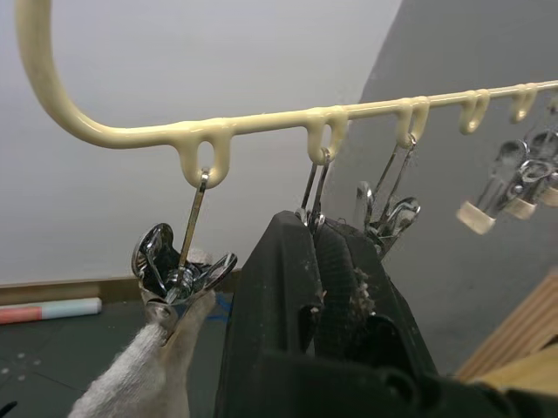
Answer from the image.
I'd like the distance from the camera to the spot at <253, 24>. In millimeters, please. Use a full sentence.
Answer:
Looking through the camera, the spot at <253, 24> is about 631 millimeters away.
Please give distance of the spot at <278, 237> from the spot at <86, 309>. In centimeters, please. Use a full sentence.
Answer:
In the real scene, the spot at <278, 237> and the spot at <86, 309> are separated by 97.2 centimeters, point to point.
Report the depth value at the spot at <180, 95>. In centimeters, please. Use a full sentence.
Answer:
The z-distance from the camera to the spot at <180, 95> is 64.9 centimeters.
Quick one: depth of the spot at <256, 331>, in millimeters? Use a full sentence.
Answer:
The spot at <256, 331> lies at roughly 61 millimeters from the camera.
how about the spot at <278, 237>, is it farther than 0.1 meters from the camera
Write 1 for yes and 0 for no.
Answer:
0
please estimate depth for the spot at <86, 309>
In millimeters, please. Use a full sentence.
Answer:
Along the camera's viewing axis, the spot at <86, 309> is 880 millimeters out.
